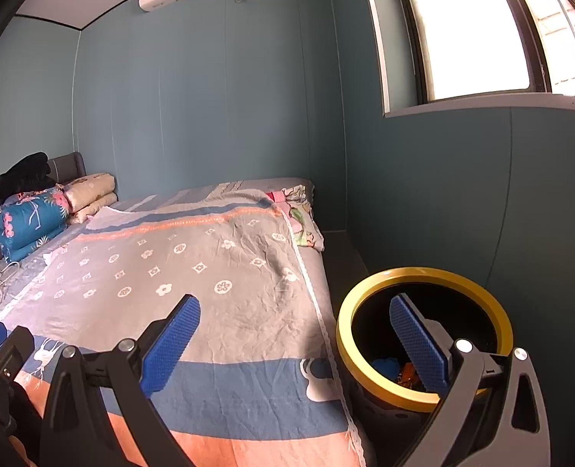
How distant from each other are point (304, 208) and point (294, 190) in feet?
0.39

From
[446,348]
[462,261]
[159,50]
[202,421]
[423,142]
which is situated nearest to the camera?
[446,348]

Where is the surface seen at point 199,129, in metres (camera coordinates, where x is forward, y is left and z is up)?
(1.655, 0.698, 0.814)

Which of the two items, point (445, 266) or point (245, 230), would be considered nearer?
point (445, 266)

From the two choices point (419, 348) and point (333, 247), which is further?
point (333, 247)

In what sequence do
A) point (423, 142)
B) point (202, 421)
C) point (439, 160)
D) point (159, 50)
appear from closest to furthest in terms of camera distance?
point (202, 421)
point (439, 160)
point (423, 142)
point (159, 50)

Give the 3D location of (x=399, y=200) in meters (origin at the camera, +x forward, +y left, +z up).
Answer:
(0.841, -0.433, 0.126)

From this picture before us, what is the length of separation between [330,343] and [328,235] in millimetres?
1526

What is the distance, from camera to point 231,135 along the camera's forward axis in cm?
167.4

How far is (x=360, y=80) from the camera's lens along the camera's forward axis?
1.06 metres

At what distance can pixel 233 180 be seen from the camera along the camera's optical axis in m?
1.81

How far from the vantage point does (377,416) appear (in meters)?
0.22

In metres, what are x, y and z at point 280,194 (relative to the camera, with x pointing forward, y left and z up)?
(1.039, 0.033, 0.173)

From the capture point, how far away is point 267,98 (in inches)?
61.18

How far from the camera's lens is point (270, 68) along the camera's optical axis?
145.8 centimetres

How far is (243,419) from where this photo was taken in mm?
223

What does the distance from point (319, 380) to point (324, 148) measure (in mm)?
1651

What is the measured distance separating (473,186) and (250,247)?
0.60m

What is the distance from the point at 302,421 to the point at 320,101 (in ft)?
5.91

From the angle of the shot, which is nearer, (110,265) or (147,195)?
(110,265)

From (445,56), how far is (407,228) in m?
0.69

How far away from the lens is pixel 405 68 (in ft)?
2.44

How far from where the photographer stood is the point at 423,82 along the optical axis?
2.332 feet
